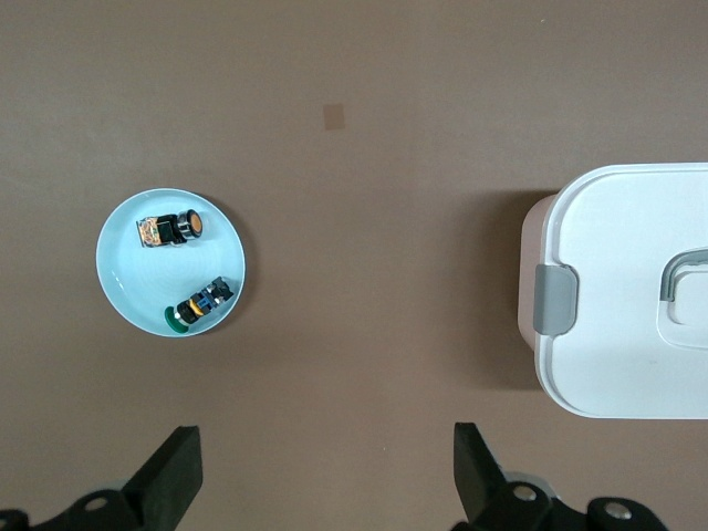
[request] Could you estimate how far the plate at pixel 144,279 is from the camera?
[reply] 544 millimetres
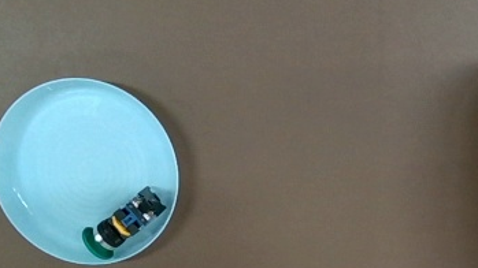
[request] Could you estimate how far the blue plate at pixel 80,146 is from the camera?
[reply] 527 millimetres
